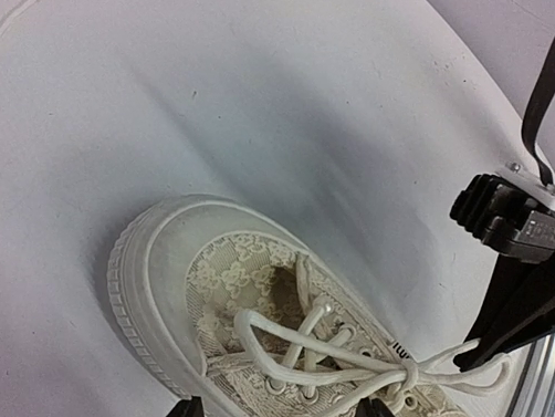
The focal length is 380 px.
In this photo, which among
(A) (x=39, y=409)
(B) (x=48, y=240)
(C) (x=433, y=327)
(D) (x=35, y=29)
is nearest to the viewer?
(A) (x=39, y=409)

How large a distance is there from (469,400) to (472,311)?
0.078 meters

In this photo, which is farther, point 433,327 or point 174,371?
point 433,327

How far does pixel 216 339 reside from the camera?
14.9cm

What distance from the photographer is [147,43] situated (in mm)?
243

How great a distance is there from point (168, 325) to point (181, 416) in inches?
2.43

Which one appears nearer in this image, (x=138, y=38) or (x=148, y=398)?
(x=148, y=398)

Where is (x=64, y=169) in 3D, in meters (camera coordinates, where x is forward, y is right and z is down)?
(0.186, -0.118, -0.022)

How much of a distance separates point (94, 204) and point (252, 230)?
0.091 meters

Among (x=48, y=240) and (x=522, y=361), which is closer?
(x=48, y=240)

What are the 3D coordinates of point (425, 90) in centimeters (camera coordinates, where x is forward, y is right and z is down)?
(38.6, 16.4, -13.4)

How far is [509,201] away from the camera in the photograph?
126 mm

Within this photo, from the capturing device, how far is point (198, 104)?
0.242 meters

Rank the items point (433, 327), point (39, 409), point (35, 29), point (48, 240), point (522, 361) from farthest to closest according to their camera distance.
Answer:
point (522, 361) → point (433, 327) → point (35, 29) → point (48, 240) → point (39, 409)

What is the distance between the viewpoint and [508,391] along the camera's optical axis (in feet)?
0.912

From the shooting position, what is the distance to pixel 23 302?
152mm

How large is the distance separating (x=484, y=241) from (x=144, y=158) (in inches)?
7.16

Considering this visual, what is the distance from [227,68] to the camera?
0.872 feet

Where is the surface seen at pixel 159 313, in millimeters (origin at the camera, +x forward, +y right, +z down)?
(137, -46, 40)

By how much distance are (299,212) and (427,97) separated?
0.240 m

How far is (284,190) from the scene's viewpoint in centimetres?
24.6

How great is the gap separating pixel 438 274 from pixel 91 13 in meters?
0.338

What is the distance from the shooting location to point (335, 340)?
6.24 inches
